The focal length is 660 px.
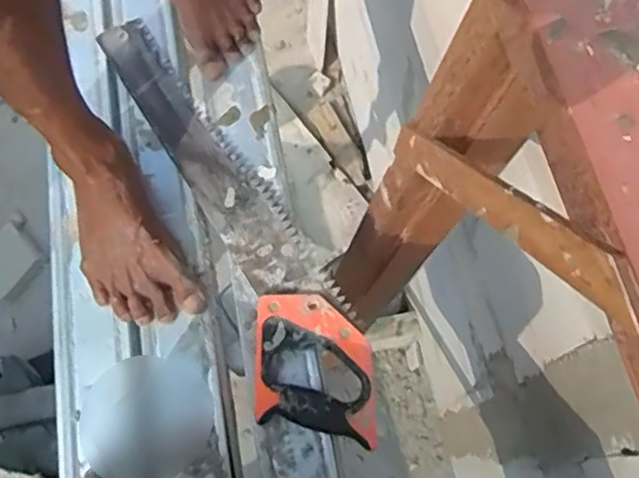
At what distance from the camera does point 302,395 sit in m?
0.62

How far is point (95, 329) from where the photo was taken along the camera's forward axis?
687mm

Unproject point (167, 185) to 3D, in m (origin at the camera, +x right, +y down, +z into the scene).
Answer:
(-0.170, -0.060, 0.739)

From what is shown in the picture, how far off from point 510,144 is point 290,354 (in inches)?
11.63

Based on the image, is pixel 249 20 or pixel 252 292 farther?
pixel 249 20

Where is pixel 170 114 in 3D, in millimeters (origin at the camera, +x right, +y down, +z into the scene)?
(-170, -142, 752)

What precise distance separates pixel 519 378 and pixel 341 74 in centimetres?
205.2

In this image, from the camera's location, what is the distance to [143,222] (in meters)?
0.67

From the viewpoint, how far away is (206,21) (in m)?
0.78

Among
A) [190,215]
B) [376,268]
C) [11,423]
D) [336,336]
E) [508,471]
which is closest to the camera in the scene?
[336,336]

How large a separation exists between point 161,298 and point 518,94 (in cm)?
39.6

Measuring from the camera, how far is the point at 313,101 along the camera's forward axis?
281.9 cm

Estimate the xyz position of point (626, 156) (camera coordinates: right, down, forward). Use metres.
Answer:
(0.176, -0.047, 0.373)

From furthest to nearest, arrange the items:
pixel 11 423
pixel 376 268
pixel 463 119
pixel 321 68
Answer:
pixel 321 68, pixel 11 423, pixel 376 268, pixel 463 119

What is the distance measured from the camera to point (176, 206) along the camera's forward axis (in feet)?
2.39

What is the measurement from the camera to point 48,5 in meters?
0.51

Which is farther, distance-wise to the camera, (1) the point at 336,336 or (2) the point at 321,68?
(2) the point at 321,68

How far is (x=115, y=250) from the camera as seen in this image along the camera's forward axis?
67.2 centimetres

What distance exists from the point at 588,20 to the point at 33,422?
7.924 ft

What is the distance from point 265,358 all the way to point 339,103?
2.28 m

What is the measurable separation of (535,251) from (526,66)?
120mm

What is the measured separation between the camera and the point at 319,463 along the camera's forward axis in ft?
2.06

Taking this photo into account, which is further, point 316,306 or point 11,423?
point 11,423
